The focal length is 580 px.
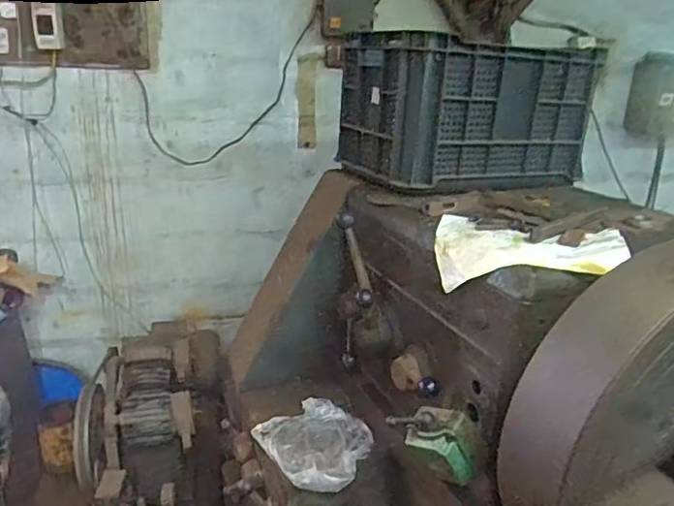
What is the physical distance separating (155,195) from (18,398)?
799mm

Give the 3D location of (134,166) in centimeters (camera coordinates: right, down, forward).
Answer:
(-69.2, -29.6, 196.6)

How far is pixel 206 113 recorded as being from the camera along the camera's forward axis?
1965 mm

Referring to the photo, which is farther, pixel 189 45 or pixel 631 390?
pixel 189 45

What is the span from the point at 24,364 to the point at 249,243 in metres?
0.86

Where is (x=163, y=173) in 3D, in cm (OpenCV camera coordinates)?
(-59.7, -27.4, 197.9)

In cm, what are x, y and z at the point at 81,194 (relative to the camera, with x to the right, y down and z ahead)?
(-86.7, -19.9, 195.8)

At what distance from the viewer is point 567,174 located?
1.24 metres

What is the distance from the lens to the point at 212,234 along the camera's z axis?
211.0 centimetres

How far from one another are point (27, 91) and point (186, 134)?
495mm

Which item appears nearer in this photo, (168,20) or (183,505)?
(183,505)

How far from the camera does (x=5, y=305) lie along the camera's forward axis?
1.88m

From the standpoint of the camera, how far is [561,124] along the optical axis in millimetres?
1187

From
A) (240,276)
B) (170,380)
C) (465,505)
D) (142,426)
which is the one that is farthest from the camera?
(240,276)

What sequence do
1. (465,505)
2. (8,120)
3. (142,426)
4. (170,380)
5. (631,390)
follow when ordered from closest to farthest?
(631,390) → (465,505) → (142,426) → (170,380) → (8,120)

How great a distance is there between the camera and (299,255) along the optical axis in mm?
1337

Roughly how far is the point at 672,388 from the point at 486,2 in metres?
1.51

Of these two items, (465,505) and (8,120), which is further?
(8,120)

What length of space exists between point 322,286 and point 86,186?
1108 millimetres

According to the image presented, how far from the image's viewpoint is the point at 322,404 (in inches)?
47.79

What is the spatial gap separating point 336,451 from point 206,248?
1.20 m

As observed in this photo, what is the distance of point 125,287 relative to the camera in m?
2.07

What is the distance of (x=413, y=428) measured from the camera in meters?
0.86
